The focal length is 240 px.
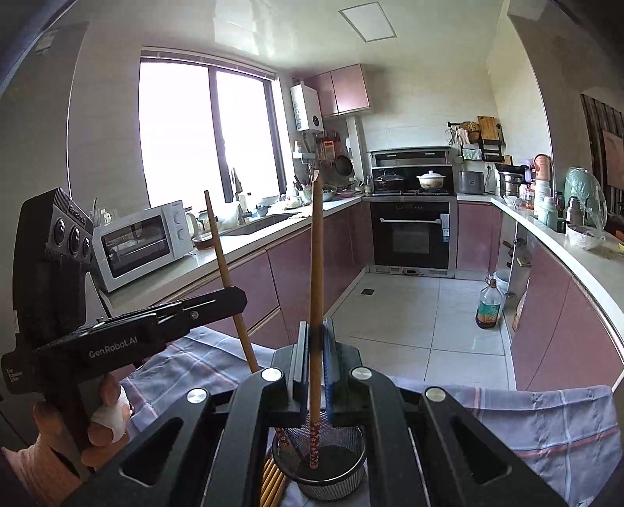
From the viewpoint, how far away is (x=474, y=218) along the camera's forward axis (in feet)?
5.612

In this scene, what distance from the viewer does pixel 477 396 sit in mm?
251

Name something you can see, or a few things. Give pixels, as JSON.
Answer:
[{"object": "holder", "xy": [353, 464]}]

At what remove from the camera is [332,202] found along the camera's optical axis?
2.052 metres

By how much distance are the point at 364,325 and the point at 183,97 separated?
2141mm

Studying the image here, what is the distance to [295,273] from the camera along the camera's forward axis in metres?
1.360

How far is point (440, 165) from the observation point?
6.635 ft

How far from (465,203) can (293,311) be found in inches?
65.89

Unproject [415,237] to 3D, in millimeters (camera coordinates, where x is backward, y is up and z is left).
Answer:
(-2097, 306, -953)

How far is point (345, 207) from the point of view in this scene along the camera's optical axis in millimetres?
1876

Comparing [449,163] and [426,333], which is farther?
[449,163]

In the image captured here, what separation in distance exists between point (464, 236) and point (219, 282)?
1993 mm

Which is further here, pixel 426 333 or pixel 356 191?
pixel 356 191

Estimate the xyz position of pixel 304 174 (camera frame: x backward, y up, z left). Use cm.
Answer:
(-225.7, 96.0, 9.3)

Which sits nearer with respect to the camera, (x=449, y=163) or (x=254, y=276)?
(x=254, y=276)

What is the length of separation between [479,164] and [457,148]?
11.38 inches

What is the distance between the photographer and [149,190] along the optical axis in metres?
1.132

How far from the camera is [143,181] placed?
104.1 cm
